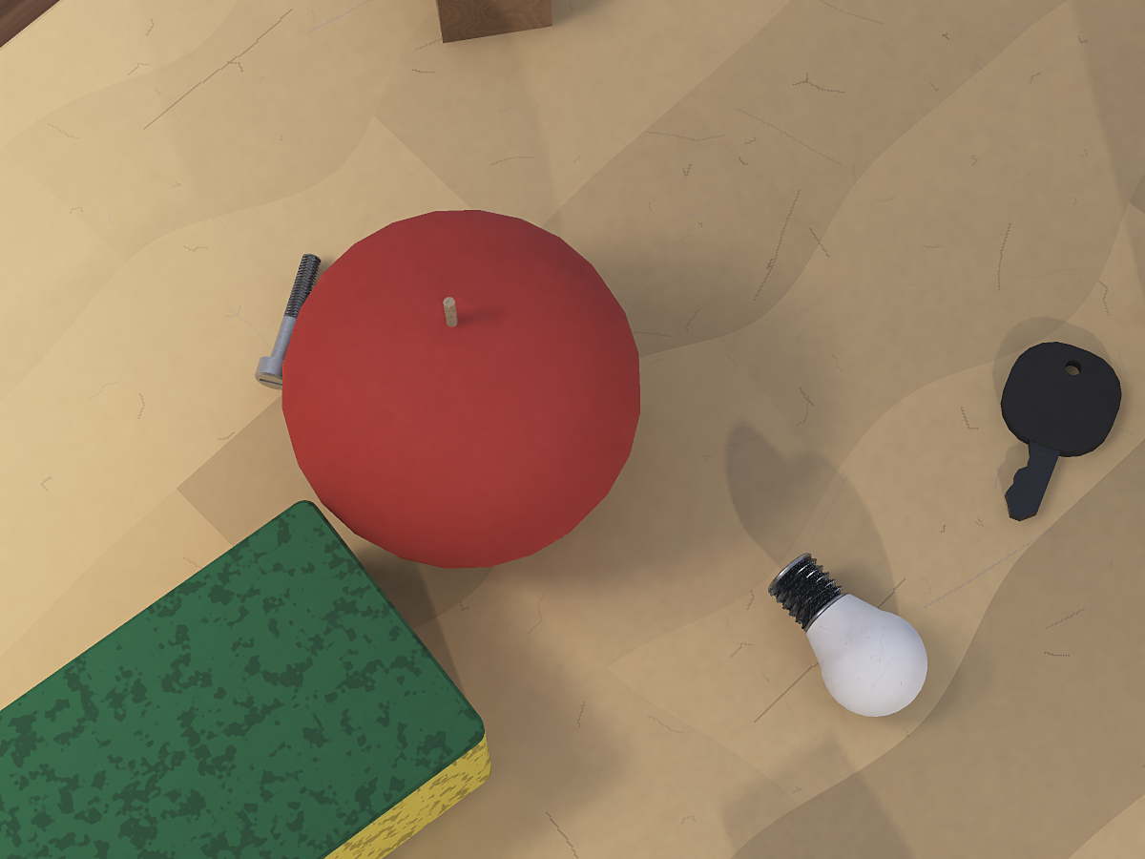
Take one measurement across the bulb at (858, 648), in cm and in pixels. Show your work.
True size: about 4.3 cm
Endpoints: (781, 570), (911, 701)
Apparent size = sqrt((911 - 781)^2 + (701 - 570)^2) = 185 px
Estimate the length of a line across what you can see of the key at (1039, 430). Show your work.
True size: about 2.3 cm
Endpoints: (1002, 416), (1093, 451)
Apparent size = sqrt((1093 - 1002)^2 + (451 - 416)^2) = 97 px
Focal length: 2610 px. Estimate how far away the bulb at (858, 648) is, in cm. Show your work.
Distance = focal length * true size / apparent size = 2610 * 4.3 / 185 = 60.7 cm
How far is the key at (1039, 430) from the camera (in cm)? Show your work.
Distance = focal length * true size / apparent size = 2610 * 2.3 / 97 = 61.9 cm
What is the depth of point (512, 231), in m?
0.588
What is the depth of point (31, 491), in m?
0.638
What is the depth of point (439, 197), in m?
0.665
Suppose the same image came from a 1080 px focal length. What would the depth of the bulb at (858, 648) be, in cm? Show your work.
Distance = focal length * true size / apparent size = 1080 * 4.3 / 185 = 25.1 cm
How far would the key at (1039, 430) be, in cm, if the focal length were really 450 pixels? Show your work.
Distance = focal length * true size / apparent size = 450 * 2.3 / 97 = 10.7 cm
